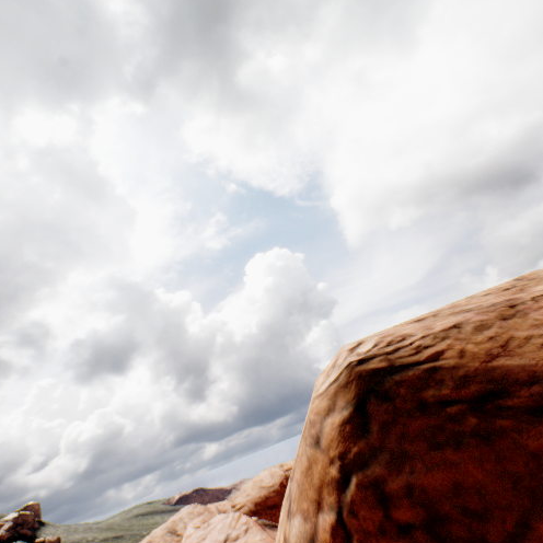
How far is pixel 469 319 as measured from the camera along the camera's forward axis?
571cm

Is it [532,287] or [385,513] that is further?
[532,287]

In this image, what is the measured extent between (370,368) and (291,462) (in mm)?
31691

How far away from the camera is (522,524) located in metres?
3.08

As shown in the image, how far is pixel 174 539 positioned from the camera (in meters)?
26.6

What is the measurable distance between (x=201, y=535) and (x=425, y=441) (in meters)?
20.3

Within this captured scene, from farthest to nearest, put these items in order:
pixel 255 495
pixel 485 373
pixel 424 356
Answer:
pixel 255 495, pixel 424 356, pixel 485 373

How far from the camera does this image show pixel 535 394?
3.74 metres

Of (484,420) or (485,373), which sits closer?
(484,420)

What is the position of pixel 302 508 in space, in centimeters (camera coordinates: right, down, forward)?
(41, 316, 469)

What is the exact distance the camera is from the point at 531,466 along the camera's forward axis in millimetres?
3263

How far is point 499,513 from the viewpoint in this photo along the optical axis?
10.5ft

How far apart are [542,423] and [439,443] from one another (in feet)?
3.24

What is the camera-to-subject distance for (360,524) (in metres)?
3.78

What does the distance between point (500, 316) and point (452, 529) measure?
3415 mm

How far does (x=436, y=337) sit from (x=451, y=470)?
6.73 feet

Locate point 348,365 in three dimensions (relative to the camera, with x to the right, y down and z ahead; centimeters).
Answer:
(110, 135, 505)

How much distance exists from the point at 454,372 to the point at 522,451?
1014 mm

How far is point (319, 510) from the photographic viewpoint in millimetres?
4362

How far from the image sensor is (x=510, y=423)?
357 cm

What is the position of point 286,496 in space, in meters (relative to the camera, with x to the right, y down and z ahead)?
(0.25, 3.94, 6.14)

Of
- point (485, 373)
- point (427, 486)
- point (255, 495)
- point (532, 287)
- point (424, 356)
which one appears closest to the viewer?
point (427, 486)

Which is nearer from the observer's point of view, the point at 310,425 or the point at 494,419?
the point at 494,419
